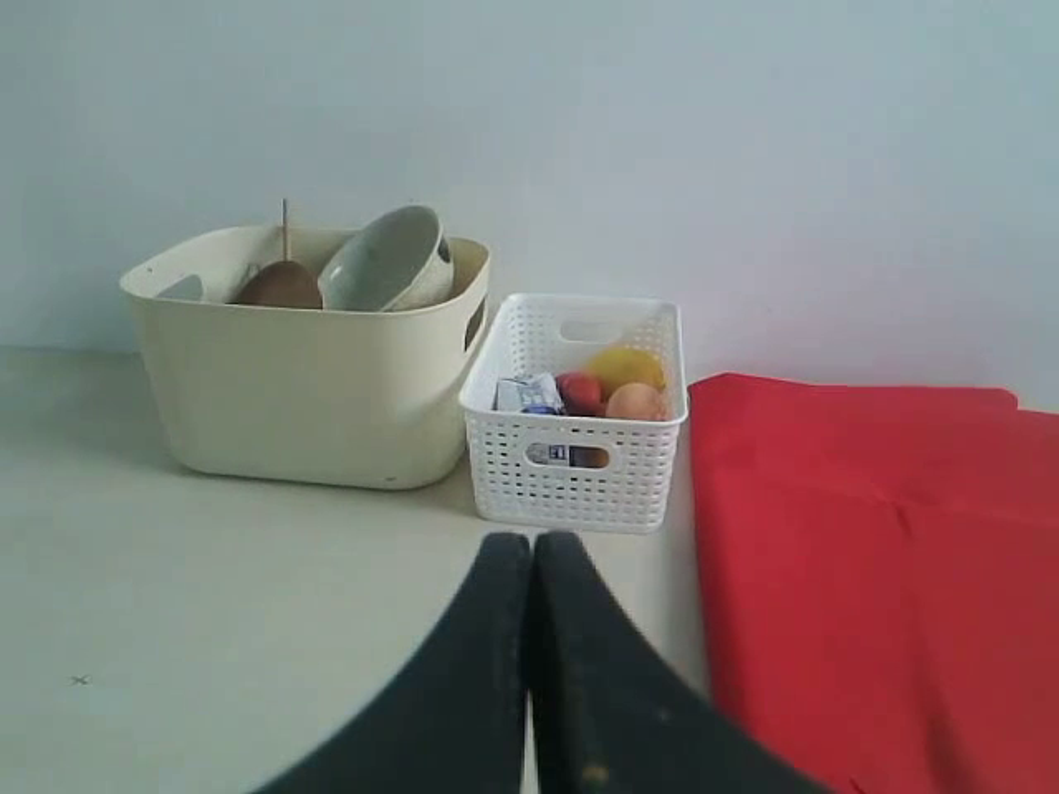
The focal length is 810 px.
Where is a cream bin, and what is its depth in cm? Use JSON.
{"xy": [308, 387], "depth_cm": 54.4}
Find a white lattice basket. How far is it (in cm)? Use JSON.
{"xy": [576, 440], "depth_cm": 50.9}
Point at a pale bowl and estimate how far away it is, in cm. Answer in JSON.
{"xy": [388, 255], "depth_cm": 63.4}
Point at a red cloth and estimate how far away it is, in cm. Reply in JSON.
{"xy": [862, 545], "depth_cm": 51.2}
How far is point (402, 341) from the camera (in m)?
0.520
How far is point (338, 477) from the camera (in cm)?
58.1
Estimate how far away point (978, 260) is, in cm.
63.8
